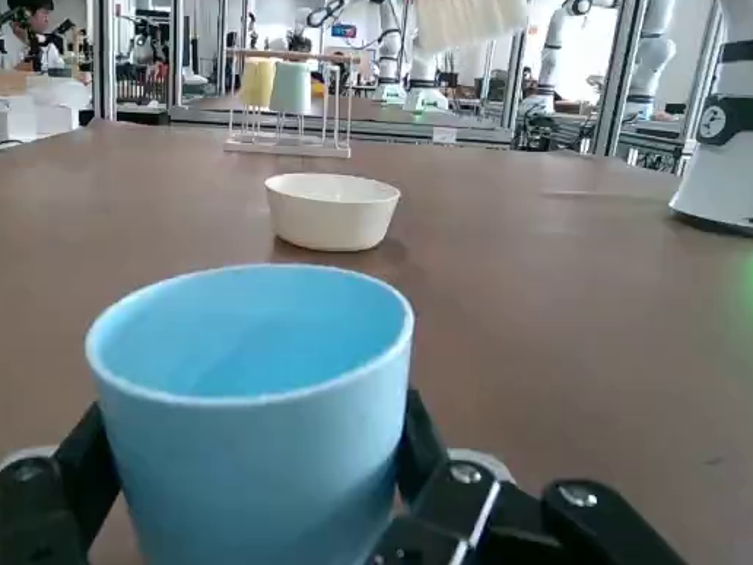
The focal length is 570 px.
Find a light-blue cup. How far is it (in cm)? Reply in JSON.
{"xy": [253, 381], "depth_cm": 16.1}
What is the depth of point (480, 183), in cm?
83.9
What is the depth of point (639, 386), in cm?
28.4
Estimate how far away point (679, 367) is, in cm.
30.6
